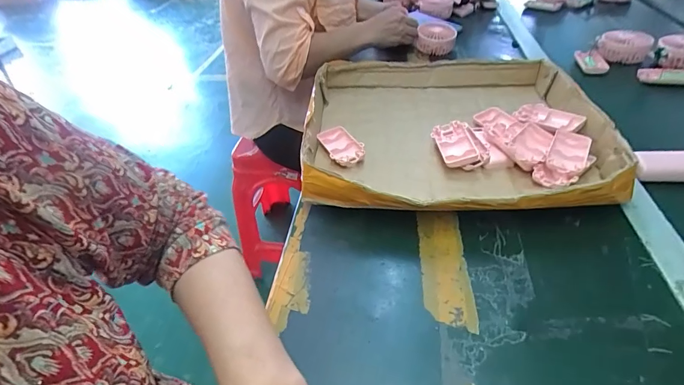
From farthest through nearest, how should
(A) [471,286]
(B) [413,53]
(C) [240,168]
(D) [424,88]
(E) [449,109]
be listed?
(C) [240,168]
(B) [413,53]
(D) [424,88]
(E) [449,109]
(A) [471,286]

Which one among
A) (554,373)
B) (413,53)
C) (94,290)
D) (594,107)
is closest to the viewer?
(94,290)

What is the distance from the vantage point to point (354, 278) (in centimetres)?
42.4

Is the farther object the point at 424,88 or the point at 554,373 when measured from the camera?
the point at 424,88

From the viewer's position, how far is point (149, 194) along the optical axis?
11.71 inches

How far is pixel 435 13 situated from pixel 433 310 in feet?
3.283

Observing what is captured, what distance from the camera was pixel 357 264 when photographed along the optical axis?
44.3cm

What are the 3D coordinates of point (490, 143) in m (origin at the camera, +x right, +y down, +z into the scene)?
(0.216, -0.071, 0.574)

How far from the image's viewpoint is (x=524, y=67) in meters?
0.728

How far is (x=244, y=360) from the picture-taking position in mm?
257

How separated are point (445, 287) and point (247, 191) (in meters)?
0.920

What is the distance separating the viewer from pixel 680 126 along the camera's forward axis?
2.556 feet

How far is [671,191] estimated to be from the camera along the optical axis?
20.45 inches

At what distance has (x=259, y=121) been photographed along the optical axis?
1.006m

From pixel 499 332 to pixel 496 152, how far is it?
284mm

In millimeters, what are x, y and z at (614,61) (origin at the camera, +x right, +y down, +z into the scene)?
(579, -278, 841)

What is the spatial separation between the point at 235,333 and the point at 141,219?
109 mm

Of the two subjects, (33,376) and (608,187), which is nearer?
(33,376)

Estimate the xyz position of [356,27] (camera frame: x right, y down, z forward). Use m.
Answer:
(0.031, -0.364, 0.876)

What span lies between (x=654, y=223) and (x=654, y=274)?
0.284 ft

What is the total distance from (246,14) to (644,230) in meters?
0.800

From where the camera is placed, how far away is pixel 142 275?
1.084ft

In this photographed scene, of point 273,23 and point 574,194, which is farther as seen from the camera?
point 273,23
